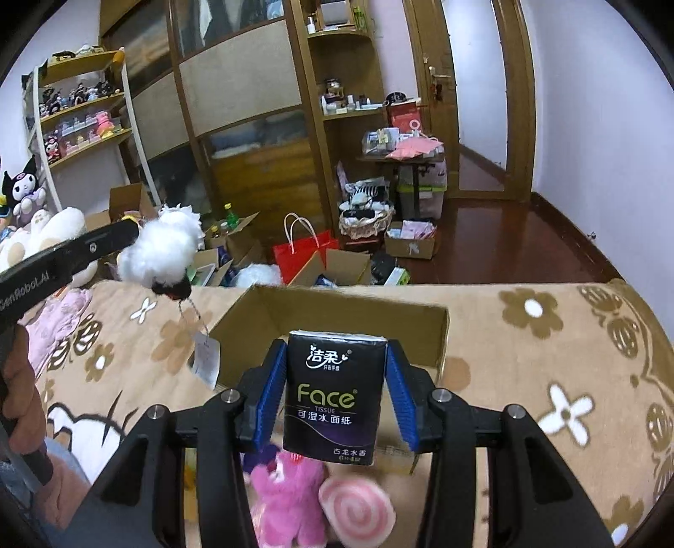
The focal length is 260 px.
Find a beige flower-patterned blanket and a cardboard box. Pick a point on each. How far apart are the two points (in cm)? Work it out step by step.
Beige flower-patterned blanket: pixel (530, 337), depth ≈ 28.9 cm
Cardboard box: pixel (345, 269), depth ≈ 89.0 cm
Gap across the image ≈ 27.3 cm
Depth gap = 89.0 − 28.9 = 60.1 cm
Total distance = √(gap across the image² + depth gap²) = √(27.3² + 60.1²) = 66.0 cm
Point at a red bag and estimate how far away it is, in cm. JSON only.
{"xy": [291, 256], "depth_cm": 90.6}
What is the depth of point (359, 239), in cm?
125.1
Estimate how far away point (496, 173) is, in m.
1.608
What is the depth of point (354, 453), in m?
0.099
